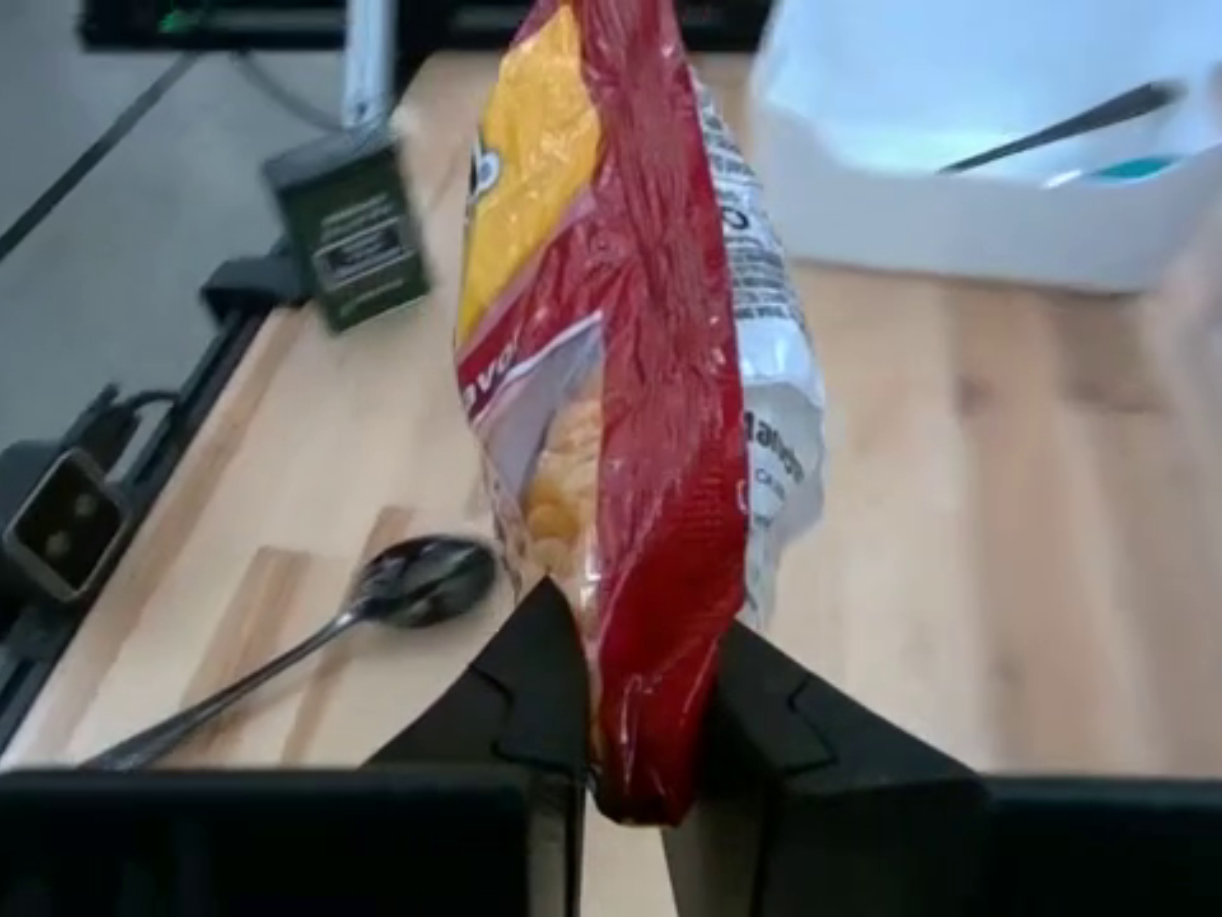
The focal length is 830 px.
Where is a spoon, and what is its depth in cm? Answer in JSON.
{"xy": [423, 582], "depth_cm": 29.4}
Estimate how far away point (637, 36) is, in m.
0.086
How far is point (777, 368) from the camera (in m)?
0.098
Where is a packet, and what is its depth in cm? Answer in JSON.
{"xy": [637, 373], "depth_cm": 7.9}
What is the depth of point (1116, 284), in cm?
35.9
